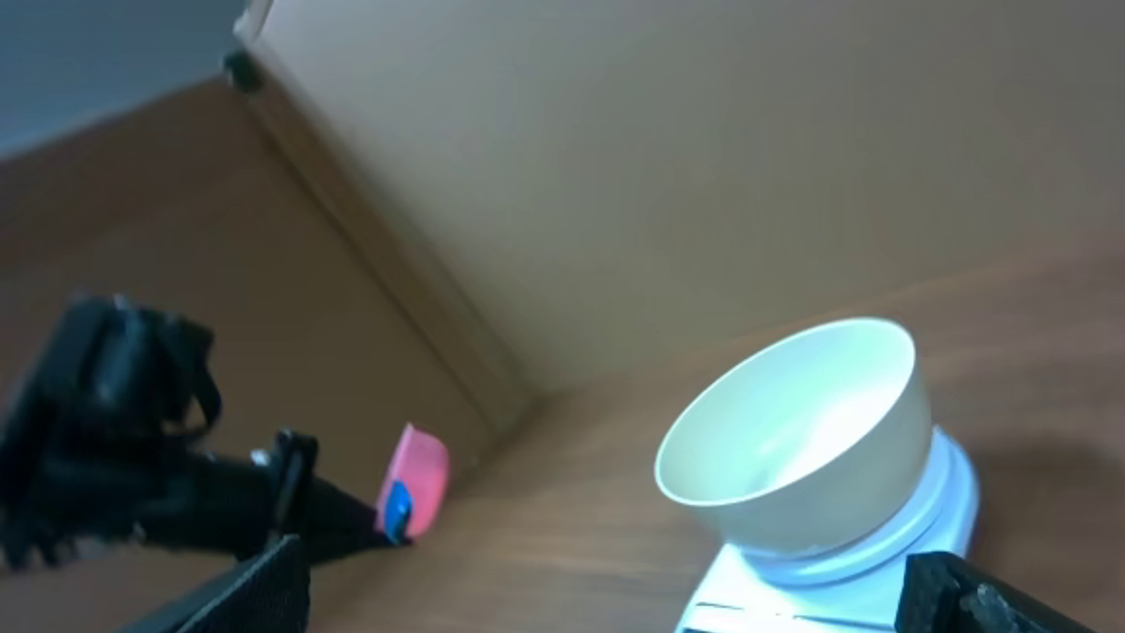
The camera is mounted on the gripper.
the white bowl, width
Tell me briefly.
Probably around 5.3 inches.
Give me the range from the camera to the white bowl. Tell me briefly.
17.1 inches, roughly.
